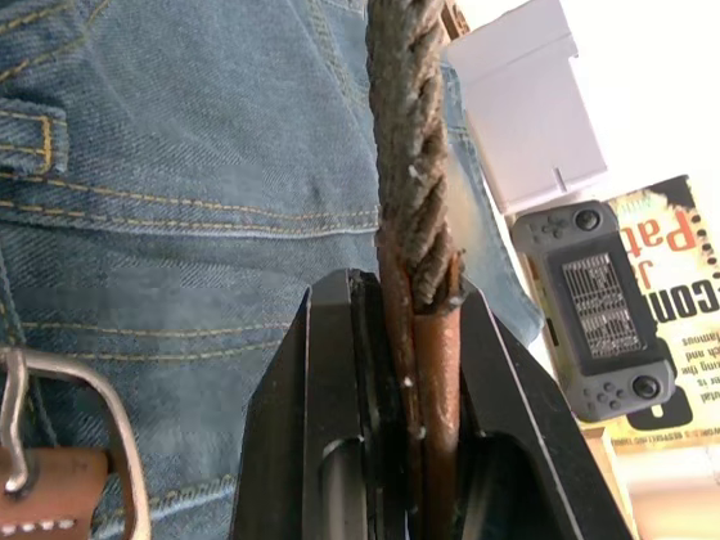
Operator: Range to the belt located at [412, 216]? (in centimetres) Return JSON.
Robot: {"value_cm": 6.0}
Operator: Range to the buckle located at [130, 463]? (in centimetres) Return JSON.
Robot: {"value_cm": 9.6}
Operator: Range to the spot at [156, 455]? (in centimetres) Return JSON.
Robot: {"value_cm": 11.8}
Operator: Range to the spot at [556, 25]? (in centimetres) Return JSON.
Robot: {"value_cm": 44.7}
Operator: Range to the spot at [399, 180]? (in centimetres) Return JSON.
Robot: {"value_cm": 6.1}
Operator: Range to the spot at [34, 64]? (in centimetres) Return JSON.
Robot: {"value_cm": 11.2}
